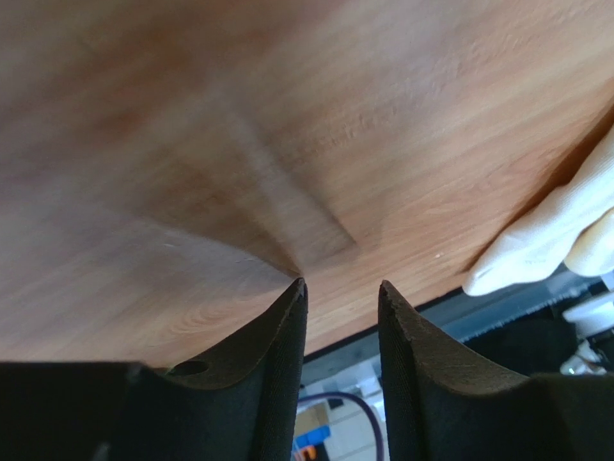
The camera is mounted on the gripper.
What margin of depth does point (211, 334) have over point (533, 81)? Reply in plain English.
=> The depth gap between point (533, 81) and the farther point (211, 334) is 8.7 cm.
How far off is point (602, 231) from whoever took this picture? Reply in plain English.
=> The image puts point (602, 231) at a depth of 20.9 cm.
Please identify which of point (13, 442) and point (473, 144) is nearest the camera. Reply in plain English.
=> Between point (13, 442) and point (473, 144), the one that comes first in depth is point (13, 442).
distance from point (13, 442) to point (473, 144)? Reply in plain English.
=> The vector from point (13, 442) to point (473, 144) has a length of 10.4 cm.
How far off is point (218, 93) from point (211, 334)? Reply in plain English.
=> Point (211, 334) and point (218, 93) are 13.0 cm apart.
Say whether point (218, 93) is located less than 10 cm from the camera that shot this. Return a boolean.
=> true
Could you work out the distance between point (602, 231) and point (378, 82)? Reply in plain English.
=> Between point (602, 231) and point (378, 82), the distance is 20.2 cm.
